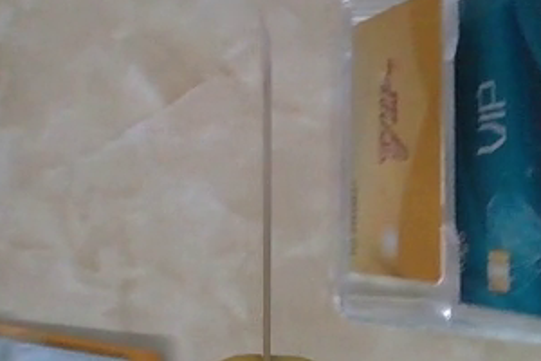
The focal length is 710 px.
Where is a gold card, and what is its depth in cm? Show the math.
Pixel: (395, 100)
Edges: (397, 6), (397, 277)
Size in pixels = 277 - 6 = 271 px
Actual size ≈ 8.3 cm
Depth = focal length · actual size / size in pixels = 710 · 8.3 / 271 = 21.7 cm
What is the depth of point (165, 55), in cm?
29.5
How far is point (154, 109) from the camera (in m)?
0.293
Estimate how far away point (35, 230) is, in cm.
31.0
